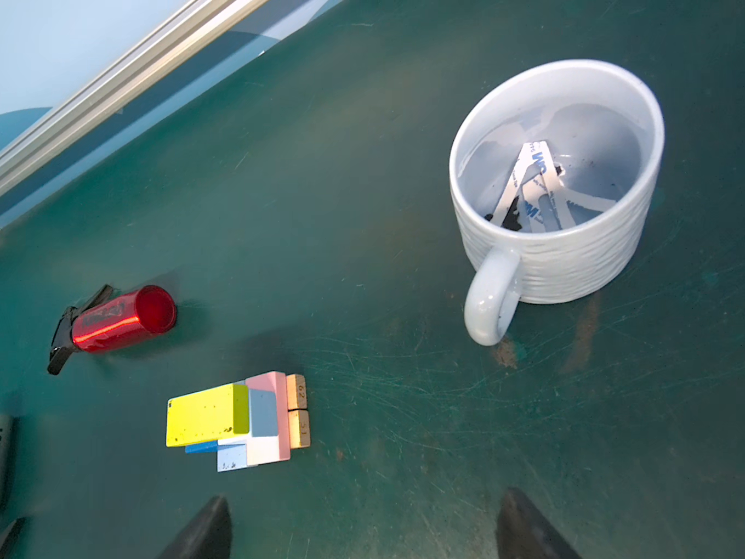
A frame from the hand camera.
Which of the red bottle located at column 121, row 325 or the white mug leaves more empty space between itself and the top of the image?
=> the red bottle
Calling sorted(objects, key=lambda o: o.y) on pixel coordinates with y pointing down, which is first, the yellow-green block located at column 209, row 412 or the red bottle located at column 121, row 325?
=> the red bottle
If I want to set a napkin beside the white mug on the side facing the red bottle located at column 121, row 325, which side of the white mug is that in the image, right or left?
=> left
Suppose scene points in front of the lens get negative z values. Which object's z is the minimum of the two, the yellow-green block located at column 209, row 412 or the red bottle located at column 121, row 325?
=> the red bottle
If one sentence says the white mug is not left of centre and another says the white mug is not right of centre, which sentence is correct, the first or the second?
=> the first
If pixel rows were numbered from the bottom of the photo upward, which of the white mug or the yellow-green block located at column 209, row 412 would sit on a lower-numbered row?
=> the yellow-green block
